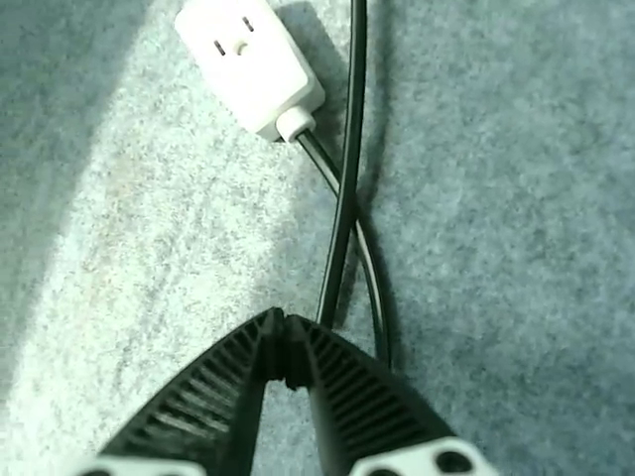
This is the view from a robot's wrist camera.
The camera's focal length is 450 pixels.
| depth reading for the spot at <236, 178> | 6.7 inches. |
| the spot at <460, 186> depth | 5.4 inches. |
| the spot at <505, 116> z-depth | 5.4 inches. |
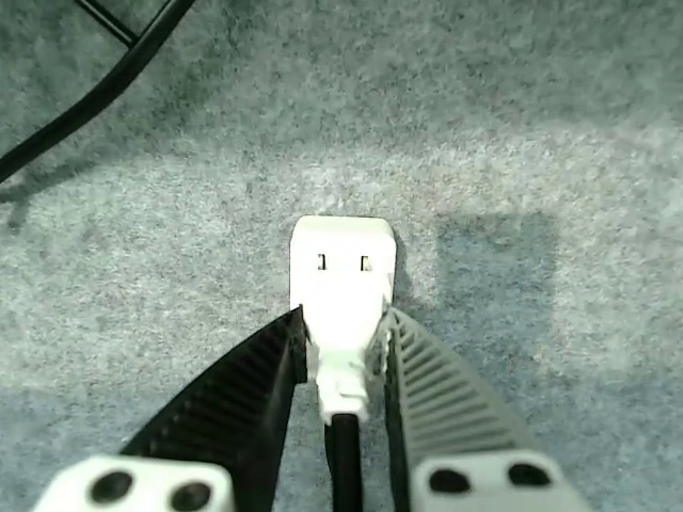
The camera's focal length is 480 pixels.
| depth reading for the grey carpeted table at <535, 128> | 5.5 inches. |
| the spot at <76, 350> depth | 6.6 inches. |
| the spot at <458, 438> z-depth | 3.3 inches. |
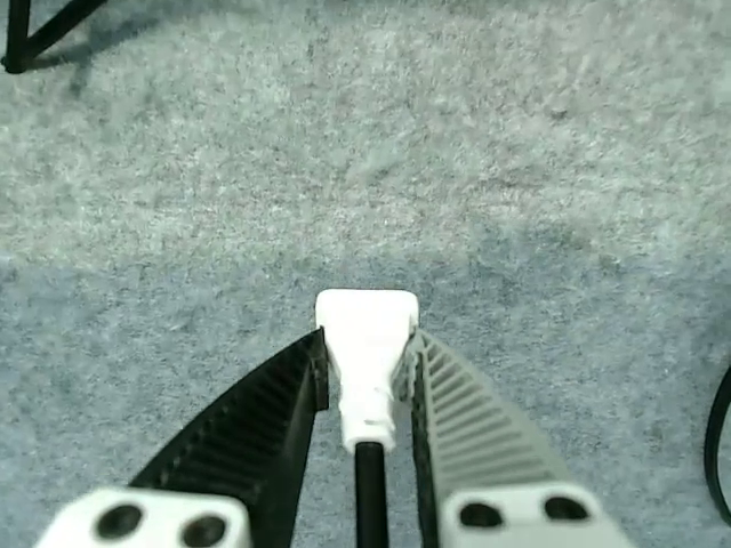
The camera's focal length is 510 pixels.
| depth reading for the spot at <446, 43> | 6.1 inches. |
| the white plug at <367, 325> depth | 5.2 inches. |
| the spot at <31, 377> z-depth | 8.1 inches. |
